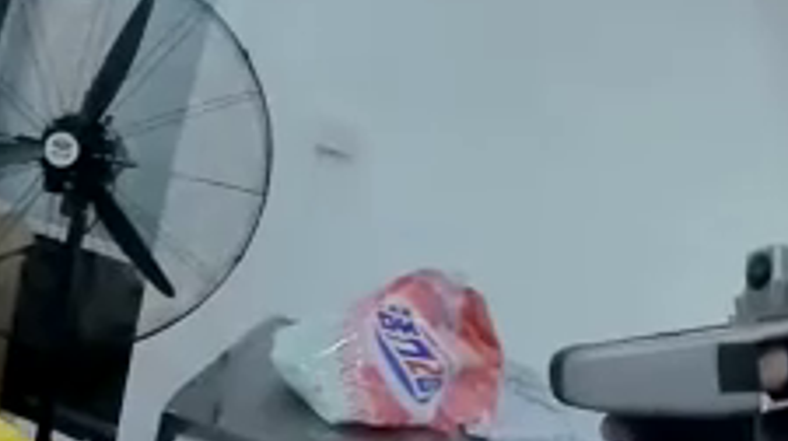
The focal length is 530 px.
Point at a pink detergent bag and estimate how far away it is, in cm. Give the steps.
Position in the image: (411, 355)
Edge pixels: (274, 350), (499, 350)
Size in the image = 499 − 274 = 225 px
Actual size ≈ 28.2 cm
Depth = focal length × actual size ÷ size in the image = 530 × 28.2 ÷ 225 = 66.4 cm
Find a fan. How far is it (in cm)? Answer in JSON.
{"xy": [47, 131], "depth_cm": 93.6}
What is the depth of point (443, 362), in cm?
61.5
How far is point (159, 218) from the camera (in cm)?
105.1
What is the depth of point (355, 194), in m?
1.238
